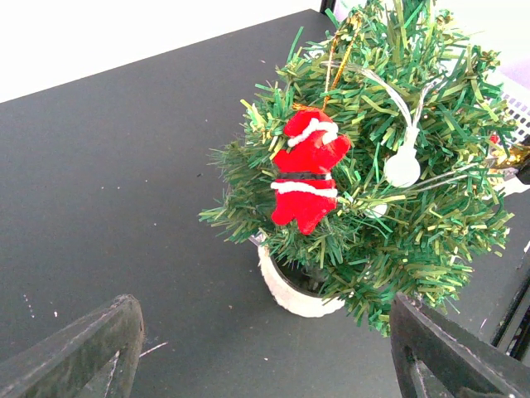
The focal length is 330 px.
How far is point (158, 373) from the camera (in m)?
0.298
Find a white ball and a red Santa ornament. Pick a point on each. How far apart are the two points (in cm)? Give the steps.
White ball: at (402, 167), depth: about 14.1 cm
Red Santa ornament: at (304, 186), depth: about 14.7 cm
Gap across the image: about 4.3 cm
Depth gap = 14.7 - 14.1 = 0.6 cm
Straight-line distance = sqrt(gap across the image^2 + depth gap^2) = sqrt(4.3^2 + 0.6^2) = 4.3 cm
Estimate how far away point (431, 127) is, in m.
0.165
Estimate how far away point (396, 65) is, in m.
0.168
